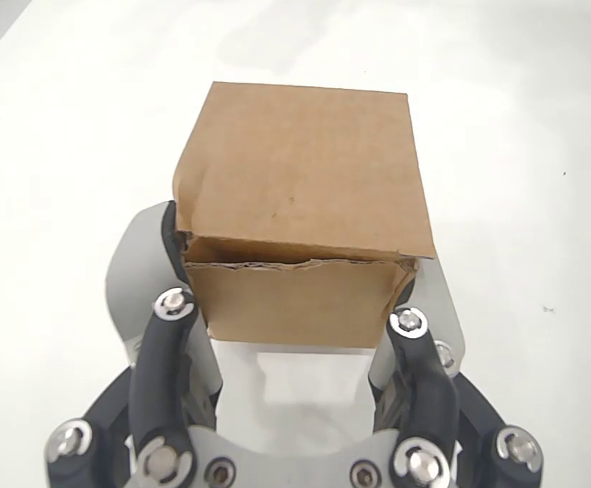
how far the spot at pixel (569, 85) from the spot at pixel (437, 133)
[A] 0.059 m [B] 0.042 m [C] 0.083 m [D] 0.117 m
[D]
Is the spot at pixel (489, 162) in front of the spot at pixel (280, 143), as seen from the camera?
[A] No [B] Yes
[A]
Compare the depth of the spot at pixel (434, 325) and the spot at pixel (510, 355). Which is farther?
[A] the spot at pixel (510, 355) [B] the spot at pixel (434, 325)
[A]
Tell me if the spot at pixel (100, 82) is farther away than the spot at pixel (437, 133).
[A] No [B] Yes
[B]
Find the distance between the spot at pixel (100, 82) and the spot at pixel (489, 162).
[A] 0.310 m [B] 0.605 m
[A]
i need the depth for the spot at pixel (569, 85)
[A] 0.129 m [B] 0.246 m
[B]
